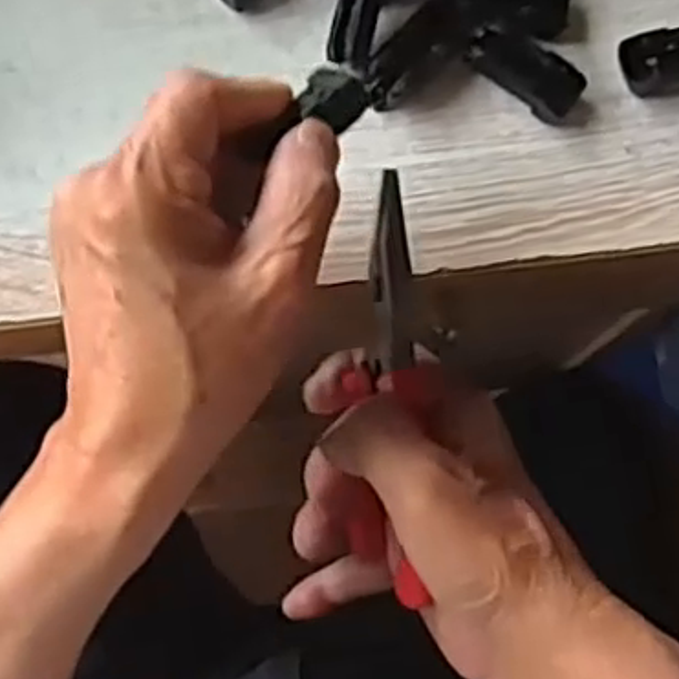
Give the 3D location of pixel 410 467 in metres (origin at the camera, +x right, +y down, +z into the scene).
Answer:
(0.023, 0.042, 0.357)

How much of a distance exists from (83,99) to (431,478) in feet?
0.675

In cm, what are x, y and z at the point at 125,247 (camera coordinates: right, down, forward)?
(-6.2, -2.6, 30.7)

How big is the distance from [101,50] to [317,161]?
14.6 centimetres

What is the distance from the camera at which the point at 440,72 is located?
1.418 feet

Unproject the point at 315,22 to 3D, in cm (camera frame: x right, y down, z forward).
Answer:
(-1.0, -13.0, 44.5)

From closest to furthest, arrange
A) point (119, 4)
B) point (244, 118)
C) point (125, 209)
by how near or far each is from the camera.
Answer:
1. point (125, 209)
2. point (244, 118)
3. point (119, 4)

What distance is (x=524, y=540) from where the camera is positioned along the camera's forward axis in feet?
1.167

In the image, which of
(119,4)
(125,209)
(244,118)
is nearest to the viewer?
(125,209)

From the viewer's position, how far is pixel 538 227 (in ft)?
1.404

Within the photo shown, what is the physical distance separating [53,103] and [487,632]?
10.14 inches

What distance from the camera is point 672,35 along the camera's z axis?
44.2 centimetres

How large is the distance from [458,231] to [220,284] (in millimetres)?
138

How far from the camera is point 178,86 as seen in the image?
0.320 metres

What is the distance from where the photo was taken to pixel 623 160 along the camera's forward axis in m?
0.437

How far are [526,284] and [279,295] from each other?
1.572 feet

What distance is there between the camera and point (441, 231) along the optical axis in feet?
1.390

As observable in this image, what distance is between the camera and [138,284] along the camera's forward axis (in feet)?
1.015

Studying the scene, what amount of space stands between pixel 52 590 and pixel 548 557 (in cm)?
15.9

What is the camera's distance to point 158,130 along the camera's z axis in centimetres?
31.3

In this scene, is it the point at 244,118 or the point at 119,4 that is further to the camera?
the point at 119,4

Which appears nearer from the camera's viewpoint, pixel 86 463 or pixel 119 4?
pixel 86 463
